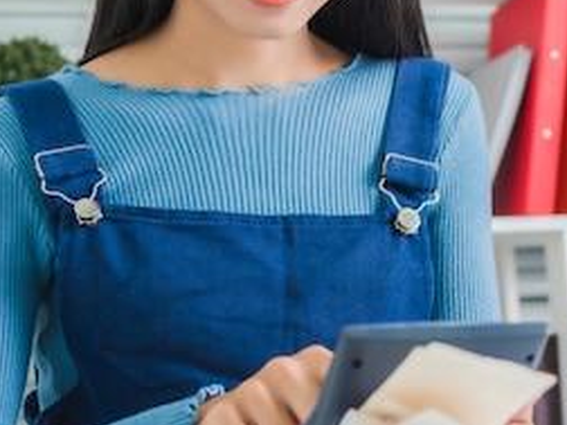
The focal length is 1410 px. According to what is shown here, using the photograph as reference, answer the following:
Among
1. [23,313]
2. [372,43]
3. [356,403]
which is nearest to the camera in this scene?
[356,403]

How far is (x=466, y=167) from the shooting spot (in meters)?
1.33

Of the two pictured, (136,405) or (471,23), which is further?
(471,23)

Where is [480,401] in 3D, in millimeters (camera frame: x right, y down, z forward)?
(89, 86, 643)

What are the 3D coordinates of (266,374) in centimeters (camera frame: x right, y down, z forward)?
(-1, 9, 80)

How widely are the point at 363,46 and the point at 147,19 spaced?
218 millimetres

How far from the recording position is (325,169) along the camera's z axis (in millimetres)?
1304

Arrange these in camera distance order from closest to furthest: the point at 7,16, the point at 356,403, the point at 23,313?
the point at 356,403
the point at 23,313
the point at 7,16

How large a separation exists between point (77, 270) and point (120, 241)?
0.04 meters

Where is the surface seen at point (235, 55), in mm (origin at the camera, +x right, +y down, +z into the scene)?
(-47, -152, 1367)

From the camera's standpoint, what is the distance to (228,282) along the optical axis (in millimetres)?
1224

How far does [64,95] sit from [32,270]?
16 cm

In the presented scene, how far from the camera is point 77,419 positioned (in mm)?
1250

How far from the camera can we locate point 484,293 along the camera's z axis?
131cm

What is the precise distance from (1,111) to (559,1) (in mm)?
1253

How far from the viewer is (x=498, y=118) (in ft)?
7.47

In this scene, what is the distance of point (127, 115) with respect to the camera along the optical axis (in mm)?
1310

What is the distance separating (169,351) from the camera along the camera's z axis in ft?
3.95

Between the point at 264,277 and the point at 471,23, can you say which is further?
the point at 471,23

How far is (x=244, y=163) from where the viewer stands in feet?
4.29

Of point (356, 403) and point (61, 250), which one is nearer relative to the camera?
point (356, 403)

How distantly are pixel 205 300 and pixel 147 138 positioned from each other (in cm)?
17

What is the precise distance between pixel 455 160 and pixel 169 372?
1.10ft
